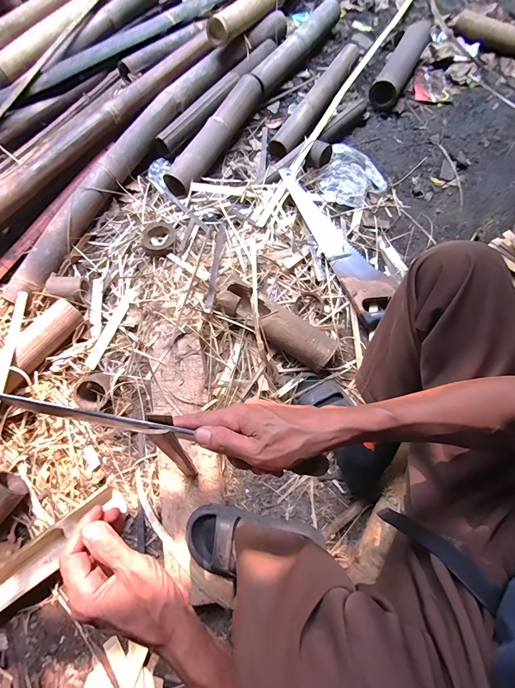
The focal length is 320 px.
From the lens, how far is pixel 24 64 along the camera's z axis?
94.8 cm

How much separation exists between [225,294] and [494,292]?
19.41 inches

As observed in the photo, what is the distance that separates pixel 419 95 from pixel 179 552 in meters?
1.458

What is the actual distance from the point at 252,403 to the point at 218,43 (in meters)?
1.176

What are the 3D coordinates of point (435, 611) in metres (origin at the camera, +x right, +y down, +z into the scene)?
(0.157, 0.236, 0.285)

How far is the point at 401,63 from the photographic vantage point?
3.599 ft

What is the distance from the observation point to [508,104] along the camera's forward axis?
105.7 centimetres

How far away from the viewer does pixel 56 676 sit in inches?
22.92

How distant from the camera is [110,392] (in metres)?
0.710

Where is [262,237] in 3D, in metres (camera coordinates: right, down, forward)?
(0.013, -0.280, 0.843)

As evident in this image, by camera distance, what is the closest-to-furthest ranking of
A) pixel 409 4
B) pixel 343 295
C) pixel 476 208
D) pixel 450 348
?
pixel 450 348 → pixel 343 295 → pixel 476 208 → pixel 409 4

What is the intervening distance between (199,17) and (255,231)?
2.797ft

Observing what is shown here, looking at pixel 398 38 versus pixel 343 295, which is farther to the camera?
pixel 398 38

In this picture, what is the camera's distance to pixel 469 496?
0.405 m

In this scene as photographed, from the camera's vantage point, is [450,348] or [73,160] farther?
[73,160]

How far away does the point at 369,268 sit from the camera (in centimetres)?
81.6

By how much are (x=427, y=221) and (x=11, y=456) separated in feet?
3.859

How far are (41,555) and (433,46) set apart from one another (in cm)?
184.0

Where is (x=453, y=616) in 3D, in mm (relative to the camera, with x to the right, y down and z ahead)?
(175, 243, 286)

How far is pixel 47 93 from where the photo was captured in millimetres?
979

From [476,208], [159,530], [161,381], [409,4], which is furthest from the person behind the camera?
[409,4]

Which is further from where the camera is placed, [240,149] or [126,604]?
[240,149]

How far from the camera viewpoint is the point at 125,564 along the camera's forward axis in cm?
27.4
